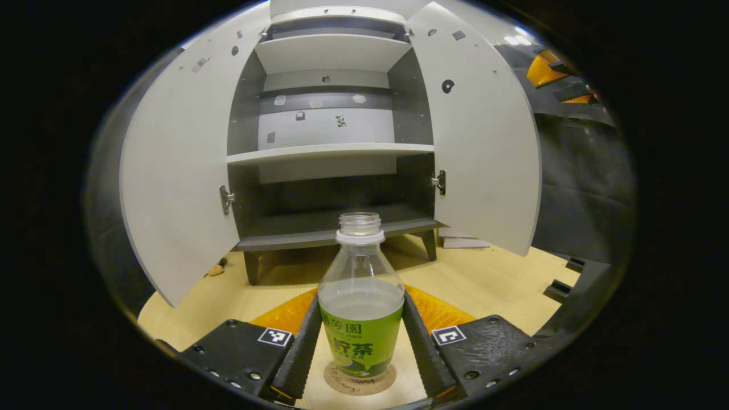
depth from camera for the spot at (461,176)
Measure in inches. Tell me briefly.
I'd say 11.9 inches.
What's the distance to the spot at (241,191) from the camera position, in inches? Tell me briefly.
13.5 inches, roughly.
Give me the direct distance from the spot at (433,84) to the spot at (286,251). Measure in inches. Tell me briefly.
It's about 26.3 inches.
Depth check: which is nearer the camera, the spot at (285,190) or the spot at (433,84)? Tell me briefly.
The spot at (433,84) is nearer the lens.
